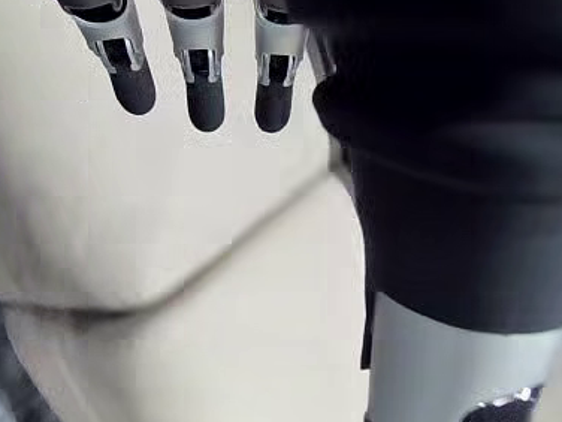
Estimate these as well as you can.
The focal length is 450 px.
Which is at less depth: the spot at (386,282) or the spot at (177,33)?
It's the spot at (386,282).
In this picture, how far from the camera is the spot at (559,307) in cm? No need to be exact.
7 centimeters.
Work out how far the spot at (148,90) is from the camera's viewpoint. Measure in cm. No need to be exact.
Looks like 17 centimeters.
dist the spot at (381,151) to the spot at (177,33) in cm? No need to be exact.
They're about 12 centimeters apart.
